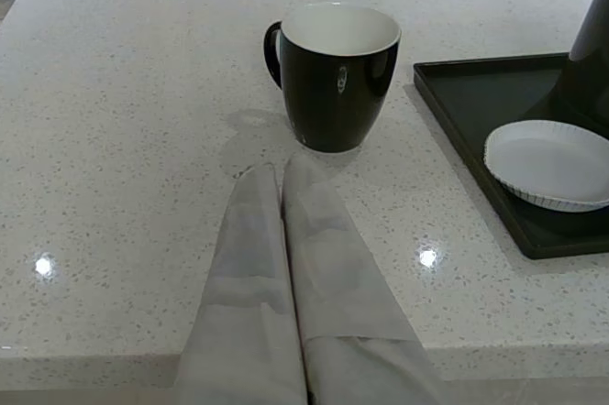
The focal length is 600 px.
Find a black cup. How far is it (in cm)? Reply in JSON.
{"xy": [331, 69], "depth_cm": 42.2}
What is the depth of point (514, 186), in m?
0.43
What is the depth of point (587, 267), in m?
0.40
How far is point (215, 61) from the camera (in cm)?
60.8
